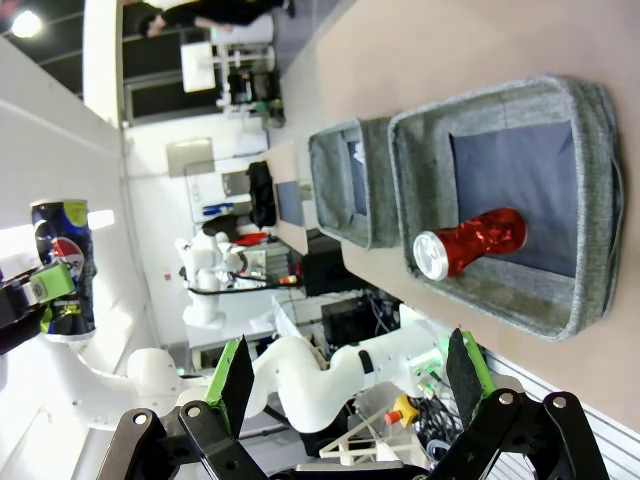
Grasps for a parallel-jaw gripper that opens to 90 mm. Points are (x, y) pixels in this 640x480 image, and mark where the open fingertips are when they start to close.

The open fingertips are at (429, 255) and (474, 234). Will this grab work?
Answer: Yes

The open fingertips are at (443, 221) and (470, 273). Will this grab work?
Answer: Yes

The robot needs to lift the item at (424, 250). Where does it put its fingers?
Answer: [[445, 217], [460, 283]]

